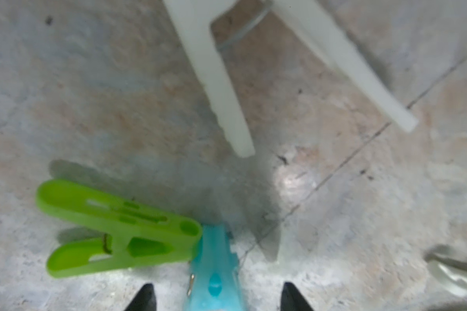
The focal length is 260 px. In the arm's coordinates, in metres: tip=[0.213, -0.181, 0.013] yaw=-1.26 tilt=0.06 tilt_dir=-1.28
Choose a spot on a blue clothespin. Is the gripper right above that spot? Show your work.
Blue clothespin: pixel (213, 289)
Going straight down, the gripper lands at: (217, 294)
Gap right in the picture ≈ -0.002 m
Gap up in the picture ≈ 0.010 m
Picture right, in the arm's axes = (cos(yaw), sin(yaw)) = (cos(-1.26), sin(-1.26)) = (0.306, -0.952)
Picture up, in the arm's axes = (-sin(yaw), cos(yaw)) = (0.952, 0.306)
Move = gap right × picture right + gap up × picture up = -0.002 × (0.306, -0.952) + 0.010 × (0.952, 0.306) = (0.009, 0.005) m
Target = tip + move = (0.213, -0.181) + (0.009, 0.005) = (0.222, -0.176) m
Length of the move = √(0.009² + 0.005²) = 0.010 m
Lined up (within 0.02 m)? 0.010 < 0.02, so yes
